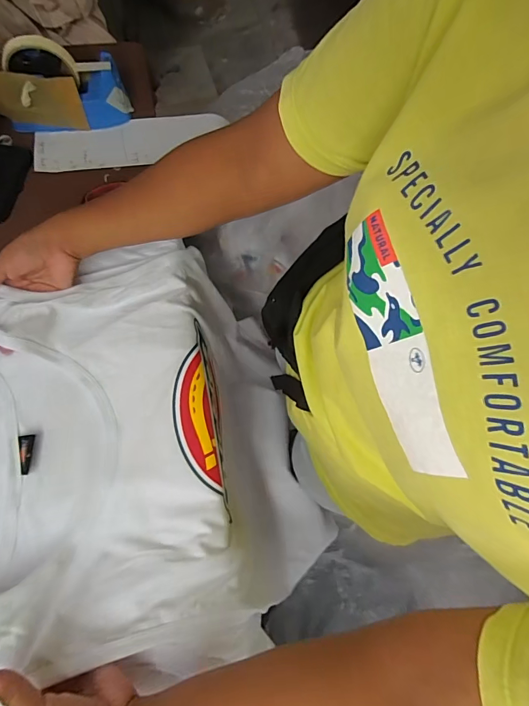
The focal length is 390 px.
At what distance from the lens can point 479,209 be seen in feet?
0.628

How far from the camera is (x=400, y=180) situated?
8.83 inches

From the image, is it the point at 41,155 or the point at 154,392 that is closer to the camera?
the point at 154,392

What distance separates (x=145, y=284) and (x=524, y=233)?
0.393 meters

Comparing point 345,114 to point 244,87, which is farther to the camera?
point 244,87

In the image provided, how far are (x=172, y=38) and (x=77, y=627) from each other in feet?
6.435

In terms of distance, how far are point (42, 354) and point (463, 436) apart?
413mm

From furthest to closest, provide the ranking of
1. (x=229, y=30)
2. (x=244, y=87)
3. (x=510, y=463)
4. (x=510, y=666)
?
(x=229, y=30) > (x=244, y=87) > (x=510, y=666) > (x=510, y=463)

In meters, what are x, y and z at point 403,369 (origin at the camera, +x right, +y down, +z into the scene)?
(0.077, 0.007, 0.231)

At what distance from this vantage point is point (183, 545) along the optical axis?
1.358 ft

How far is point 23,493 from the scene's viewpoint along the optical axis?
1.316 feet

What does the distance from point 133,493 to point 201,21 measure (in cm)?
195.3

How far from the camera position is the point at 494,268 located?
0.191m

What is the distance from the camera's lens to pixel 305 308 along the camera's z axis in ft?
1.263

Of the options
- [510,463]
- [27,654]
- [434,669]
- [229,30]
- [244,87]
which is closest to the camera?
[510,463]

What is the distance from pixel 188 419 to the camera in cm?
45.2

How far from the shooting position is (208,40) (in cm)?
157.0

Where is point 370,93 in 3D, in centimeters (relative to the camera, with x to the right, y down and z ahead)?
(6.3, -16.1, 23.5)

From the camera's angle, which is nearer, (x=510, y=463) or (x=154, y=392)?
(x=510, y=463)

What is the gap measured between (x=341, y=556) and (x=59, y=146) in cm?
75.8

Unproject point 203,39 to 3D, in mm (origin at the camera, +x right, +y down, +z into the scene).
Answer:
(-270, -1353, 1565)

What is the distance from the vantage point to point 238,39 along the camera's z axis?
5.262 feet

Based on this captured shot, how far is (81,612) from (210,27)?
2.061 m
